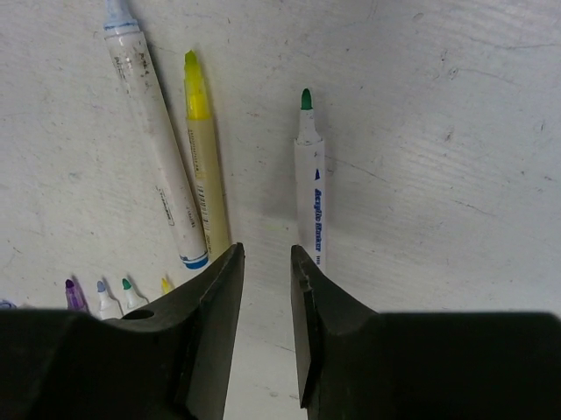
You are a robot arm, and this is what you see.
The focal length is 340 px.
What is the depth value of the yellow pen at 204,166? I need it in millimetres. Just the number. 155
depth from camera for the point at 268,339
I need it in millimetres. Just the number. 220
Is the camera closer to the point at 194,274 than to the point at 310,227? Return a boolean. False
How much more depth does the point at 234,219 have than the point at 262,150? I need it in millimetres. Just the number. 23
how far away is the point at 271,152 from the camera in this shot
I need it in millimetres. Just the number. 152
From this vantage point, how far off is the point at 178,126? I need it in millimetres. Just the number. 156
